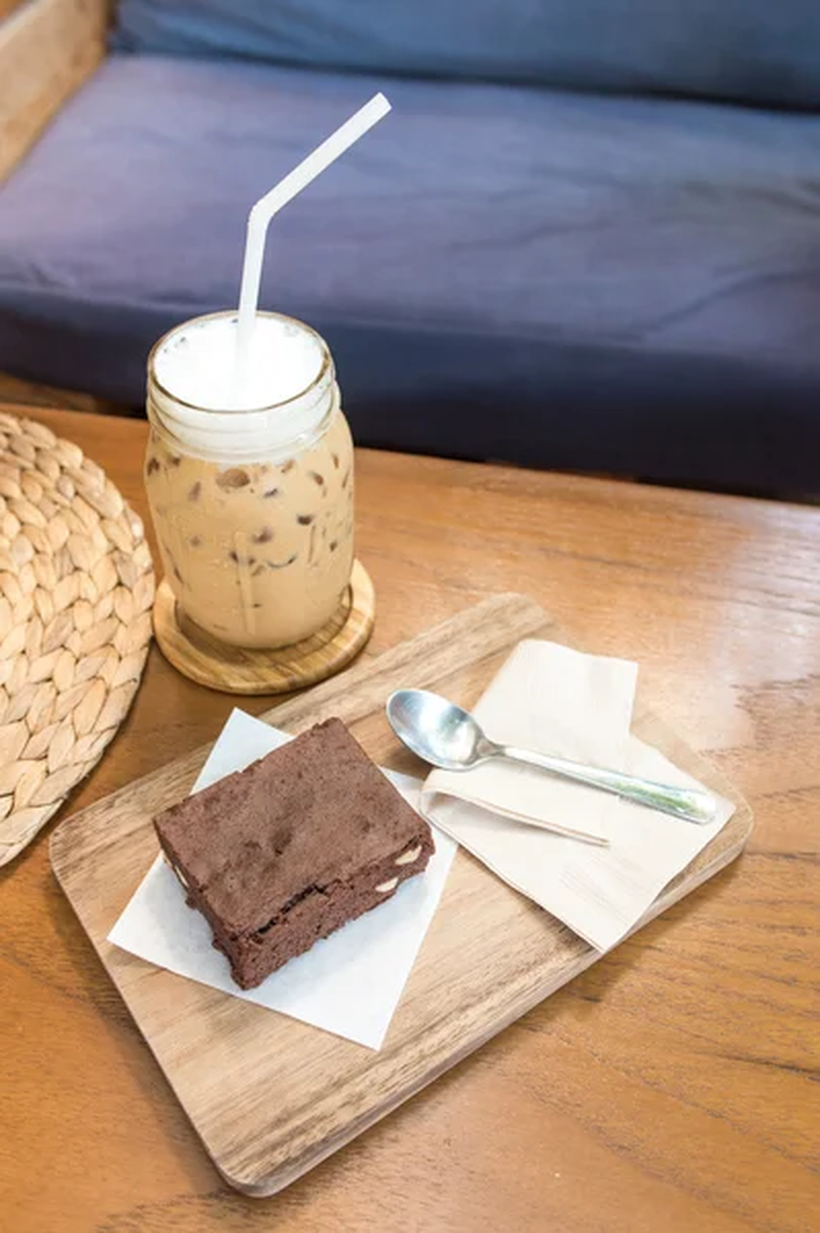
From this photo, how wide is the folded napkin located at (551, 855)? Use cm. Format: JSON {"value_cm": 11.9}
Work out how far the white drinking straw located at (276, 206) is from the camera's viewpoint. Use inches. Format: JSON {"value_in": 24.7}
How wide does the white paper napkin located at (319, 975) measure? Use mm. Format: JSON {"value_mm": 105}
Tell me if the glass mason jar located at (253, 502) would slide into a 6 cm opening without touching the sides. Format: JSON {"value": false}
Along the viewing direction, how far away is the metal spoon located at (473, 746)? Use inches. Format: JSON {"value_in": 26.8}
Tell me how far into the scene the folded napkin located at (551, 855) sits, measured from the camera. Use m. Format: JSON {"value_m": 0.649}
